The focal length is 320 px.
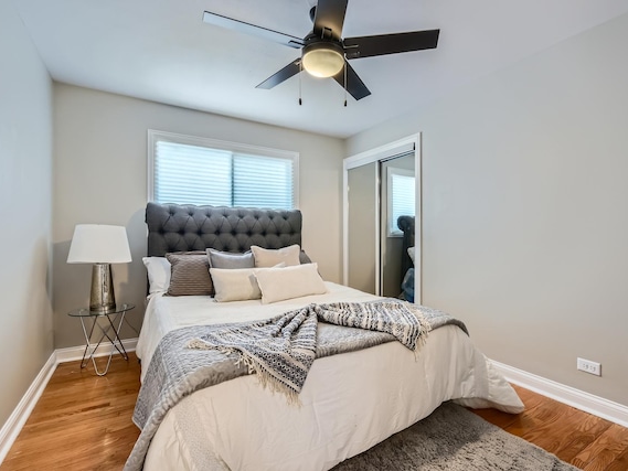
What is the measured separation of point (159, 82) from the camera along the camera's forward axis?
296 cm

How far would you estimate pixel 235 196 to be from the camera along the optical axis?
386cm

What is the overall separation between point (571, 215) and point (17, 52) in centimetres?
377

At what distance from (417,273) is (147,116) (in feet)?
10.6

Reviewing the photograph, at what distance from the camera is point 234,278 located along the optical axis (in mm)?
2590

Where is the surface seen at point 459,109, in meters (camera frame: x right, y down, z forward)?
(1.36, -1.17, 2.95)

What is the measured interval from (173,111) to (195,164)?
0.58 meters

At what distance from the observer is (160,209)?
3.17 m

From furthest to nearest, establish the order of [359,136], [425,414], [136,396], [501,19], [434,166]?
[359,136] > [434,166] > [136,396] > [501,19] > [425,414]

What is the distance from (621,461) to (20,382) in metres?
3.50

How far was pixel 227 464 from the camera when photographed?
114 cm

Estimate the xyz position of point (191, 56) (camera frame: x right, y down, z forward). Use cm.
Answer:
(-93, -137, 253)

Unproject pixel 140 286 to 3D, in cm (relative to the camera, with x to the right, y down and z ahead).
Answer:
(-174, 51, 336)

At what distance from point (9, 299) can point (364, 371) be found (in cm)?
208

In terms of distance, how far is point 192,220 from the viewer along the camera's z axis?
10.8 feet

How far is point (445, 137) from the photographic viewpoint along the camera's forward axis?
3088 millimetres

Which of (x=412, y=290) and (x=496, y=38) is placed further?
(x=412, y=290)

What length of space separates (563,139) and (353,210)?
251 centimetres

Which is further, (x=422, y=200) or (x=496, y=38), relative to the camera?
(x=422, y=200)

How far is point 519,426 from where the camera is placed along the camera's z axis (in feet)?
6.34

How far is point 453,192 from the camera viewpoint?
9.89 ft

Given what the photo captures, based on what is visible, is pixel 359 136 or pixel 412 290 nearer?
pixel 412 290

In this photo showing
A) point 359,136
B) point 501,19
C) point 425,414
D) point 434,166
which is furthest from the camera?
point 359,136
